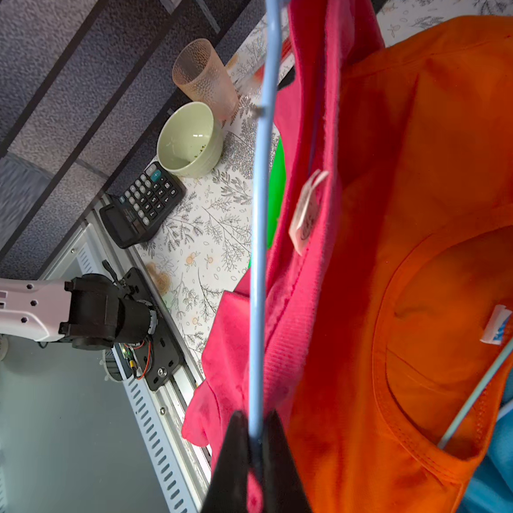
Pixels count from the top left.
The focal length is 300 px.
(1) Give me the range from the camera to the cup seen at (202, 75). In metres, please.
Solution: 0.441 m
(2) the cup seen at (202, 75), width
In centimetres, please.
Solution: 7.4 cm
